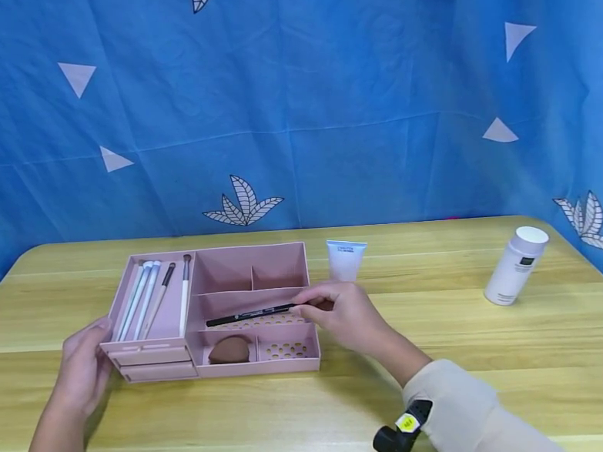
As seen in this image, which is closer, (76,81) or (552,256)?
(76,81)

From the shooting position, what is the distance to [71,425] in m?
0.369

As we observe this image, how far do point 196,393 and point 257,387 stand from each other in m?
0.078

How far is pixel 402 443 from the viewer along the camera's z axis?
0.366 metres

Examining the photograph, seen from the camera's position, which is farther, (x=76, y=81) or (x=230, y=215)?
(x=230, y=215)

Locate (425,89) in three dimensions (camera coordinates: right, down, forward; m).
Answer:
(0.186, -0.229, 0.585)

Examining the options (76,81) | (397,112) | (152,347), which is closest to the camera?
(152,347)

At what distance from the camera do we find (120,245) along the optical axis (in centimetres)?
69.7

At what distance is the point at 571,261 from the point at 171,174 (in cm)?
67.8

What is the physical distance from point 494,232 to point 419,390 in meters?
0.461

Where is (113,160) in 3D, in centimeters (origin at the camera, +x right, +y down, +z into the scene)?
(-30.9, -12.0, 57.7)

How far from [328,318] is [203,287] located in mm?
234

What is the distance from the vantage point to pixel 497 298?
58.9 centimetres

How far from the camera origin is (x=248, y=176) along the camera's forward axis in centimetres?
65.2

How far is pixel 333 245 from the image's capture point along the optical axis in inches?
21.26

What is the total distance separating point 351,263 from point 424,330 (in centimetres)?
14.3

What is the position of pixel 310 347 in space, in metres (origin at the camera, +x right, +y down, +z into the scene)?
(0.010, 0.185, 0.530)

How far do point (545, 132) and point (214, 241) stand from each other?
1.909 feet

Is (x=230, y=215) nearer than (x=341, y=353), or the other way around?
(x=341, y=353)

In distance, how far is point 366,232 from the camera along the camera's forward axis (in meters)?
0.734

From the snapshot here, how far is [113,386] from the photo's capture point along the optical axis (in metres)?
0.477

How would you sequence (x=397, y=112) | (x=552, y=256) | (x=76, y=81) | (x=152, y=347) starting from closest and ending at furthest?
(x=152, y=347)
(x=76, y=81)
(x=397, y=112)
(x=552, y=256)

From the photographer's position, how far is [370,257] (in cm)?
67.6
